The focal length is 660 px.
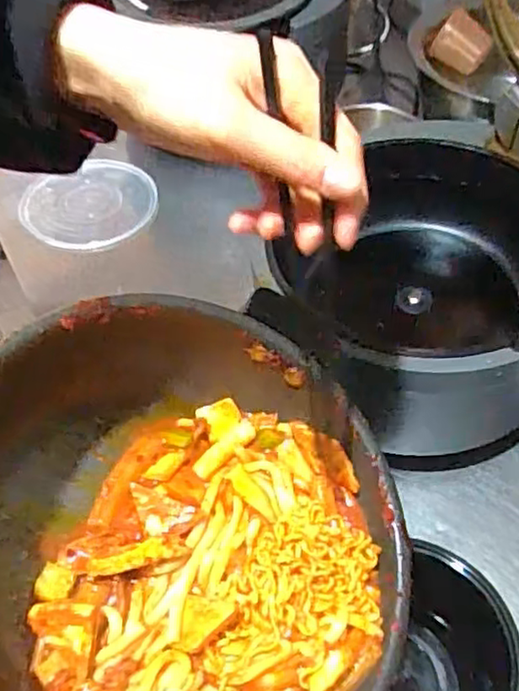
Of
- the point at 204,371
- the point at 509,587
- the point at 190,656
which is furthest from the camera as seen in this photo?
the point at 509,587

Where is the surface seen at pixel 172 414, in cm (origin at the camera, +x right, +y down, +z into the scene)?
(-5.8, 5.0, 45.0)

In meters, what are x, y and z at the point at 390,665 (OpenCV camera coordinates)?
(0.077, 0.188, 0.360)

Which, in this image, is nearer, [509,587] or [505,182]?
[509,587]

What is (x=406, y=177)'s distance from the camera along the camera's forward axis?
0.707 m

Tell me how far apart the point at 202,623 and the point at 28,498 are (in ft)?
0.405

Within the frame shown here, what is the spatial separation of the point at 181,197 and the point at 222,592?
731 millimetres

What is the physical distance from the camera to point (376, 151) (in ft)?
2.314

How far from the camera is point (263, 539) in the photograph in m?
0.404

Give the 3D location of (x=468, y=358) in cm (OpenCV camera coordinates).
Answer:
(16.2, 1.3, 49.6)

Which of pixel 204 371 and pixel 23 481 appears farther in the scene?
pixel 204 371

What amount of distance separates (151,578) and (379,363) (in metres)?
0.234

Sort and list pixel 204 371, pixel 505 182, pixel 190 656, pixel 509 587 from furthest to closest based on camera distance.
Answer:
pixel 505 182 > pixel 509 587 > pixel 204 371 > pixel 190 656

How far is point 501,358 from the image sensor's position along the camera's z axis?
19.42 inches

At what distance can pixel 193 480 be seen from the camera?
1.378ft

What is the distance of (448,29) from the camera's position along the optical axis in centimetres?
90.7

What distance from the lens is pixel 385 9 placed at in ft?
4.243

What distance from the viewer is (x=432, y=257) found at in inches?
28.65

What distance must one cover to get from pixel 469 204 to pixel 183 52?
0.452m

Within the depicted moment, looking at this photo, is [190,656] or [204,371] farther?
[204,371]

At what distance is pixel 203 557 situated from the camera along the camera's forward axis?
1.269 feet

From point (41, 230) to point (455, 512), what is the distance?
627 mm

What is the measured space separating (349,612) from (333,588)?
17 mm
